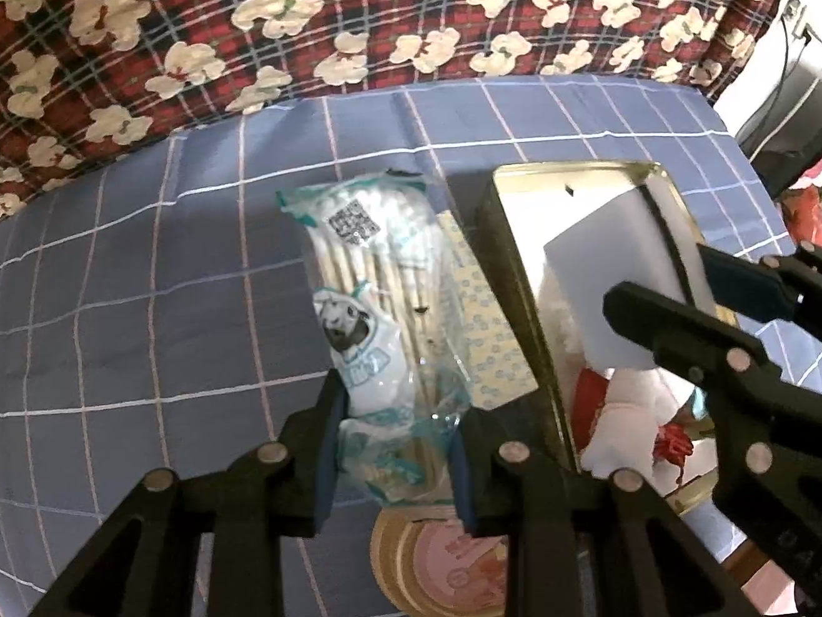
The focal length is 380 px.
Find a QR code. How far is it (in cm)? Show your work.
Location: (352, 223)
Endpoints: (340, 210), (367, 241)
Apparent size = sqrt((367 - 340)**2 + (241 - 210)**2) = 41 px
True size ~ 1.1 cm
Depth = focal length * true size / apparent size = 380 * 1.1 / 41 = 10.2 cm
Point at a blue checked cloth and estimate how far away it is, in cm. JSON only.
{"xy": [111, 306], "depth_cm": 27.2}
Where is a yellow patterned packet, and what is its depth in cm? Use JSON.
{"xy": [483, 338], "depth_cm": 21.6}
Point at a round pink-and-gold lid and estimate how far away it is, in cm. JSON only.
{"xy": [448, 569], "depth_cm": 16.4}
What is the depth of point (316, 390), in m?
0.256
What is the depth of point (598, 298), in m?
0.115
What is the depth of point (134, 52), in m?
0.227
